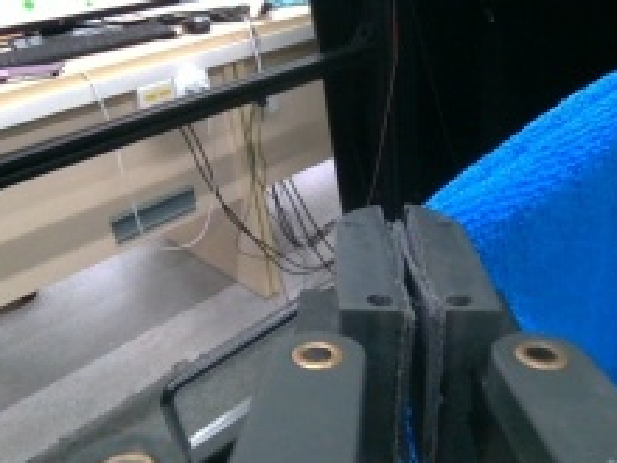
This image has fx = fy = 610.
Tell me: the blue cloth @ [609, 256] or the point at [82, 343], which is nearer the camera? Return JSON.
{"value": "blue cloth @ [609, 256]"}
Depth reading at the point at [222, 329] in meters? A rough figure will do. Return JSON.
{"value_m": 1.6}
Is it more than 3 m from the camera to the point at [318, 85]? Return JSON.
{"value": false}
